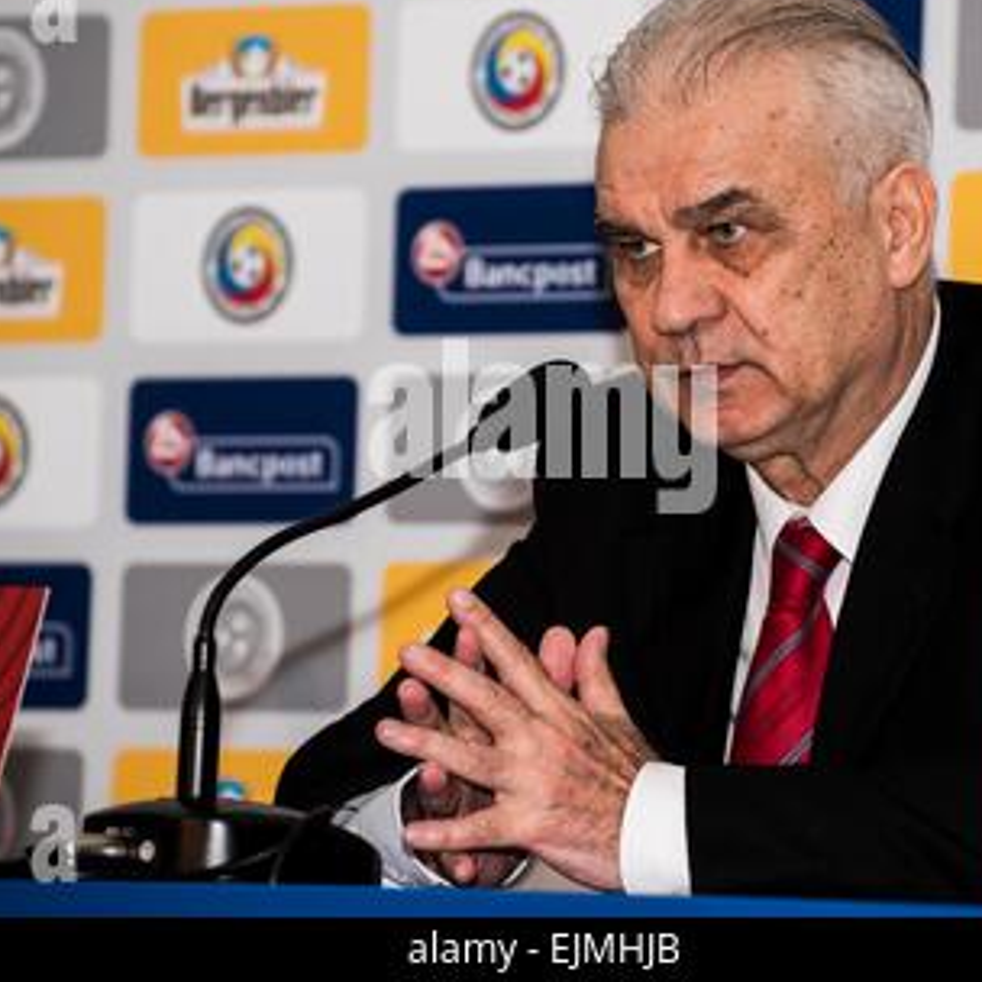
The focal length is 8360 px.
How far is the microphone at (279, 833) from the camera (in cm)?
400.5
